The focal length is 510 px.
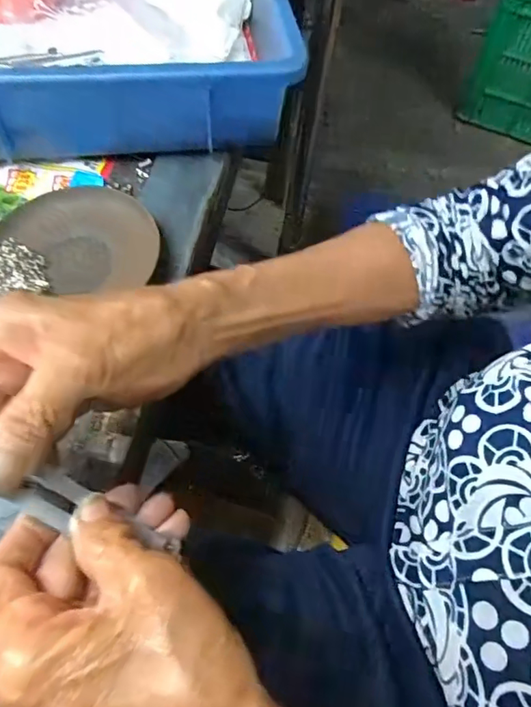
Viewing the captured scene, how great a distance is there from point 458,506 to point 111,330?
0.644 feet

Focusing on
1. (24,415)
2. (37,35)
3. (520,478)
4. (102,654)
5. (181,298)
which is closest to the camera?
(102,654)

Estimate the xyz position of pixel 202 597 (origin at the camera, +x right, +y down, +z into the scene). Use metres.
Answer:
(-0.021, 0.079, 0.173)

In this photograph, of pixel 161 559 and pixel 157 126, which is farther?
pixel 157 126

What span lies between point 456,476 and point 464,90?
1.636 m

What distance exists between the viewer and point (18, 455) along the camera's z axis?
0.637ft

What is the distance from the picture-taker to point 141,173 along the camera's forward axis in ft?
1.284

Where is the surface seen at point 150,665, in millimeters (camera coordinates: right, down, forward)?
(-34, 92, 159)

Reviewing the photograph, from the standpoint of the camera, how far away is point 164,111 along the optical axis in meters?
0.356

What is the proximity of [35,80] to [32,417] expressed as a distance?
243mm

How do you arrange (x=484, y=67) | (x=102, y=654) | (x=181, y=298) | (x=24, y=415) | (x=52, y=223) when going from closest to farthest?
(x=102, y=654) → (x=24, y=415) → (x=181, y=298) → (x=52, y=223) → (x=484, y=67)

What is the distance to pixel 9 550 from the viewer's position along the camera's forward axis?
19.2cm

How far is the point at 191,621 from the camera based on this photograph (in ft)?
0.546

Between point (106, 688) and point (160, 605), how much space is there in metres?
0.025

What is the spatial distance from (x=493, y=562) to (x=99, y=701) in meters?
0.183

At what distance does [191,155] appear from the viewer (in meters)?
0.398

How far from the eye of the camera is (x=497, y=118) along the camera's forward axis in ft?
5.291

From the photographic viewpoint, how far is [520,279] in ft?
0.978

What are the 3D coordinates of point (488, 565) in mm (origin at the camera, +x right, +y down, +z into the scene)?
(106, 100, 250)

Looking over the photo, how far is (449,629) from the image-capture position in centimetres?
26.4

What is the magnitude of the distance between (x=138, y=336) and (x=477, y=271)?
20.8 centimetres

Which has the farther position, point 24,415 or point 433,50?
point 433,50

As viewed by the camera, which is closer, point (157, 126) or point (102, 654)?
point (102, 654)
